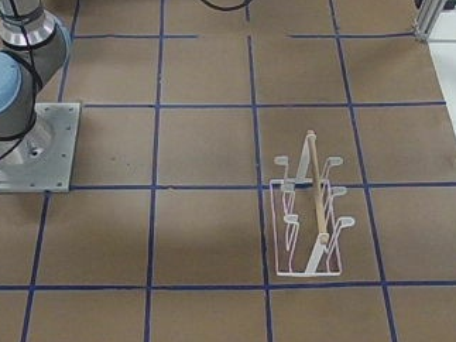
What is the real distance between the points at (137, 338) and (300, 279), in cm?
34.7
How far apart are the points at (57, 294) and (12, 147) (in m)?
0.344
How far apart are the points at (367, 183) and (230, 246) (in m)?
0.352
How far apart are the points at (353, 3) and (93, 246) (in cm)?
100.9
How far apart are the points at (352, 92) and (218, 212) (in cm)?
48.9
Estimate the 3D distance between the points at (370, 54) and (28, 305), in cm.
105.6
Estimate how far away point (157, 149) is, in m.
1.230
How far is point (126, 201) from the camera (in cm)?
116.1
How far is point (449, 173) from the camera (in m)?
1.187
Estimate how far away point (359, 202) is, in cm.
115.3
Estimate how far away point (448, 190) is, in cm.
116.7
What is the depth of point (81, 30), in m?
1.435
